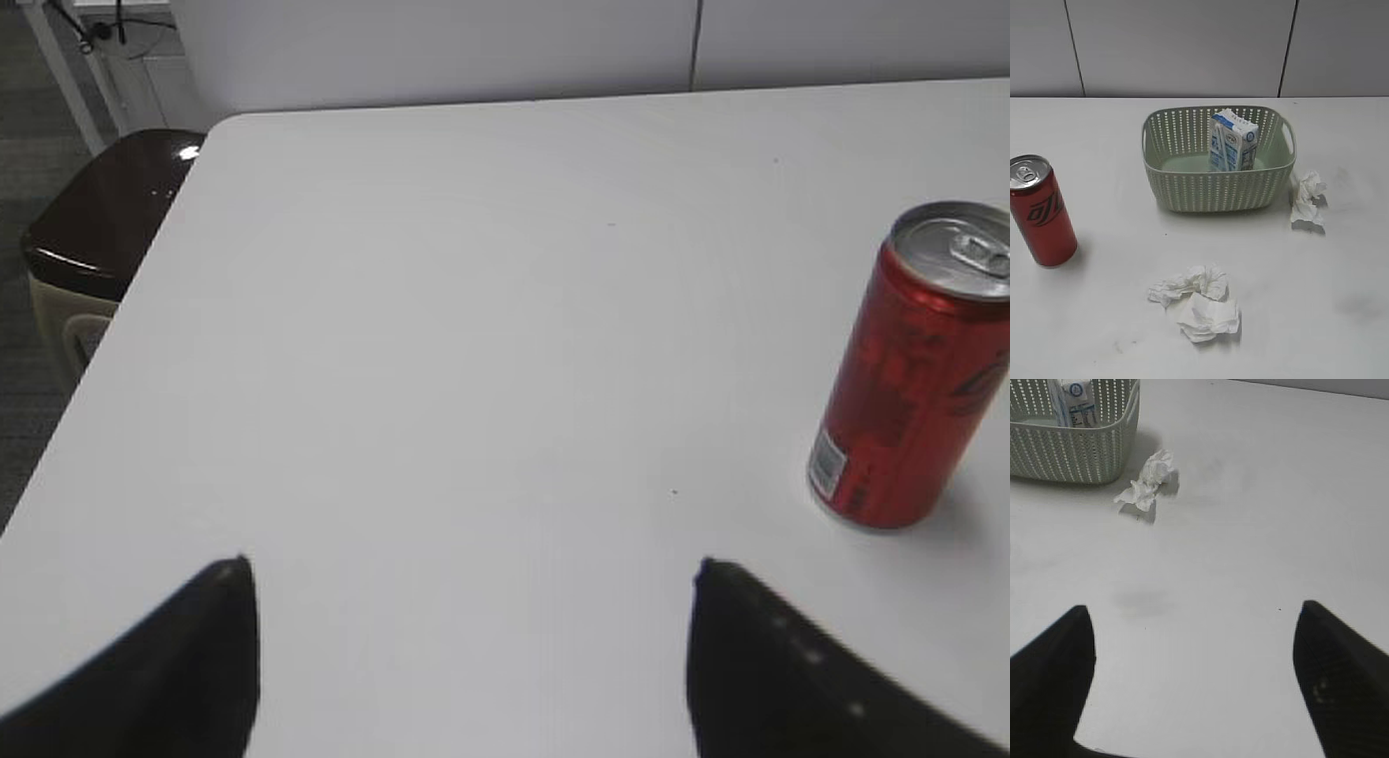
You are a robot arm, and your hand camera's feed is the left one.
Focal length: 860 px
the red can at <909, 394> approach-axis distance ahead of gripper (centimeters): 20.5
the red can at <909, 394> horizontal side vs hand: right
